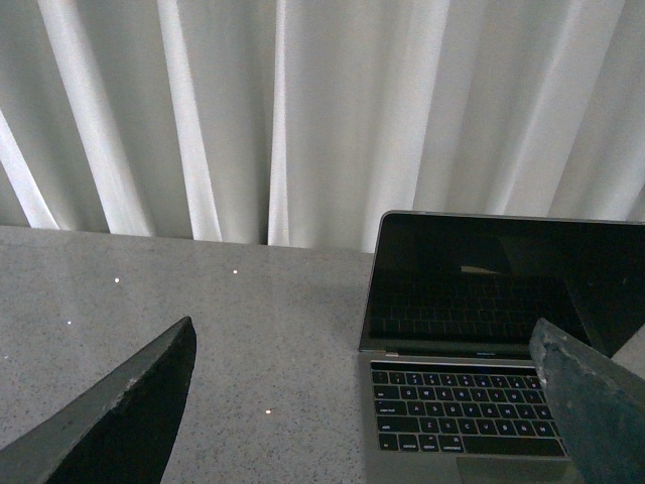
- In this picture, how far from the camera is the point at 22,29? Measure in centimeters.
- 53.7 centimeters.
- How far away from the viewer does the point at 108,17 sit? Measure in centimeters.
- 51.3 centimeters.
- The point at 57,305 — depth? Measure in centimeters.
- 52.6 centimeters.
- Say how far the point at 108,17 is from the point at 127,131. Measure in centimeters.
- 14.7 centimeters.
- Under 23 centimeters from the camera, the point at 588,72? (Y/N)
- N.
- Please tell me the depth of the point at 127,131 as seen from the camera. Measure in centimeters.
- 59.0 centimeters.
